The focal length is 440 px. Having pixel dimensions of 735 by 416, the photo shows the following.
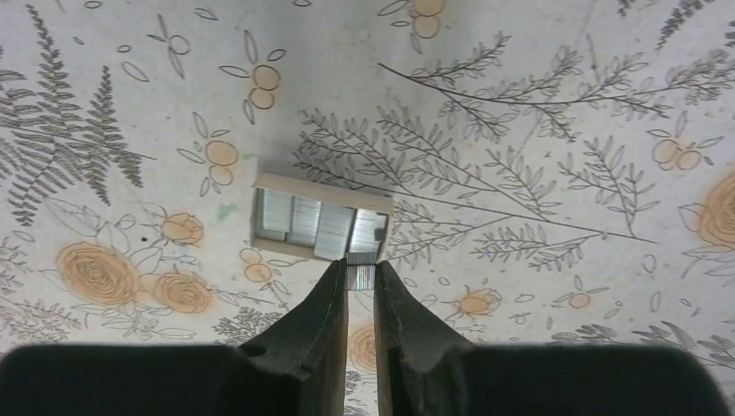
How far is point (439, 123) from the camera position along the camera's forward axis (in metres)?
0.162

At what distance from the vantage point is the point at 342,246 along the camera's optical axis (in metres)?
0.177

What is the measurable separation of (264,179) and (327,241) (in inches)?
1.37

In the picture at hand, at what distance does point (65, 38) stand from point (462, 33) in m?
0.138

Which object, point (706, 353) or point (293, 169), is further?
point (706, 353)

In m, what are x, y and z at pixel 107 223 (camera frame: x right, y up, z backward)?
(-0.116, -0.007, -0.192)

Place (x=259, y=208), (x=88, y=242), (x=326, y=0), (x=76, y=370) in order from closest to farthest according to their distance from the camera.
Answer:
(x=76, y=370)
(x=326, y=0)
(x=259, y=208)
(x=88, y=242)

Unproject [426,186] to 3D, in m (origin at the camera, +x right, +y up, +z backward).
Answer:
(0.024, 0.008, -0.175)

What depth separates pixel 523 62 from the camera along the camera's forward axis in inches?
5.87

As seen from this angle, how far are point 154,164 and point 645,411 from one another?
18.3 cm

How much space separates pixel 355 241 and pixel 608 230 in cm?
10.6

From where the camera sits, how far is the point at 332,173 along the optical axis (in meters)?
0.174

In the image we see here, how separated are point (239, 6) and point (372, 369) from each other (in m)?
0.185

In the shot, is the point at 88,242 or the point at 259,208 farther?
the point at 88,242

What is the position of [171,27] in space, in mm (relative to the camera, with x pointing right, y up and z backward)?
(-67, 62, -148)

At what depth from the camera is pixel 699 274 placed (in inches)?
7.55

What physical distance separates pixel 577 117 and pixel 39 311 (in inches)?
10.69

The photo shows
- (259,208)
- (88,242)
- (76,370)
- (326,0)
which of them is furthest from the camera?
(88,242)

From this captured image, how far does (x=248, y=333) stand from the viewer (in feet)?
0.737

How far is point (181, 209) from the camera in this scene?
7.33 inches

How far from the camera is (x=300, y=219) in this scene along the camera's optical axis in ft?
0.575

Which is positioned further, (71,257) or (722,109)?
(71,257)

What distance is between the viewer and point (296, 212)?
17.4 centimetres
